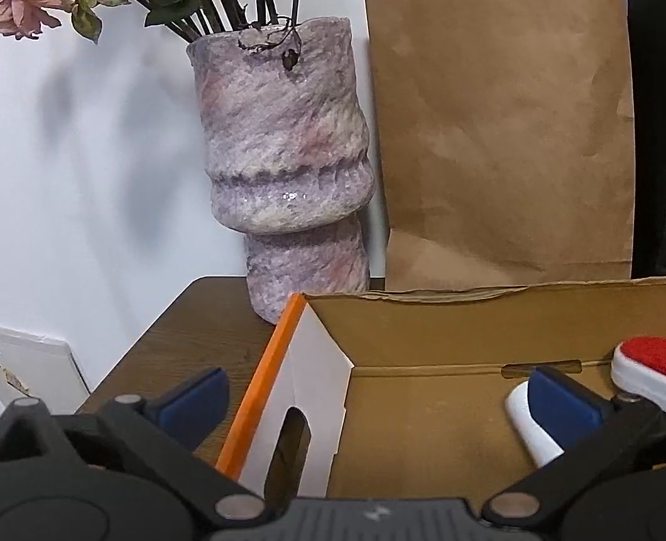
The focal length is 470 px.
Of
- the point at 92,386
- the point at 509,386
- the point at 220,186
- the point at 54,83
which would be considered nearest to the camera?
the point at 509,386

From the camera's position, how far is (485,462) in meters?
0.242

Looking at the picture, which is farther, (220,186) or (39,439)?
(220,186)

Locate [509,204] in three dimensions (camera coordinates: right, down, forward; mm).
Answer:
(132, -49, 333)

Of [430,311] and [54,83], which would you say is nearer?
[430,311]

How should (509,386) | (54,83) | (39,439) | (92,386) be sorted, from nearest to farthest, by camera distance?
(39,439) < (509,386) < (54,83) < (92,386)

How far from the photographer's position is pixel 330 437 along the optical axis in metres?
0.261

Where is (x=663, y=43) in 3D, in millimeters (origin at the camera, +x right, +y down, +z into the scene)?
(220, -154, 231)

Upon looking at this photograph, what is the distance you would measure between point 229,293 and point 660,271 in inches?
15.36

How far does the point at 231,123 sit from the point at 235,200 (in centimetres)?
5.7

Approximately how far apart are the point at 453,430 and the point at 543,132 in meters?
0.217

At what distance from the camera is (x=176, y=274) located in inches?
21.88

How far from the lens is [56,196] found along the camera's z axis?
1.832ft

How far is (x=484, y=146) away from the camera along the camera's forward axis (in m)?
0.326

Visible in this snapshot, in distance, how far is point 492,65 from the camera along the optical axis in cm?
30.3

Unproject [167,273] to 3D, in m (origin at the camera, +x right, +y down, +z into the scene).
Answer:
(-0.207, 0.005, 0.560)

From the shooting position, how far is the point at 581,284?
0.880ft

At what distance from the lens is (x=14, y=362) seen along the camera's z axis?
78.8 centimetres

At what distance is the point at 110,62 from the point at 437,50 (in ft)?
1.185

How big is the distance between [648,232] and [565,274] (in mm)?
75

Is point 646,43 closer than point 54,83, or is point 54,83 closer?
point 646,43

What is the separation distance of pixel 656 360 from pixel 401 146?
247mm

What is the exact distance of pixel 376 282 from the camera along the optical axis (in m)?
0.437
